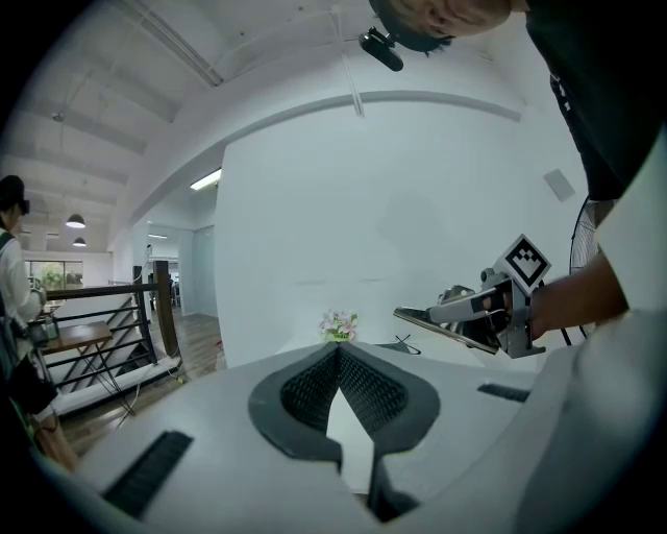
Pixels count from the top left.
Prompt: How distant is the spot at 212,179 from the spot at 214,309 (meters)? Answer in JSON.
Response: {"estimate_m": 3.274}

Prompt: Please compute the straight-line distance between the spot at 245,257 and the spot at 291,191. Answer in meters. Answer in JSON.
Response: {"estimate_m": 0.472}

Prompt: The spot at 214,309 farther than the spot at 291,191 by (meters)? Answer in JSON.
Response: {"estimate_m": 2.829}

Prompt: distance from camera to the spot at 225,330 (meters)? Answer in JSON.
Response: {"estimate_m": 0.919}

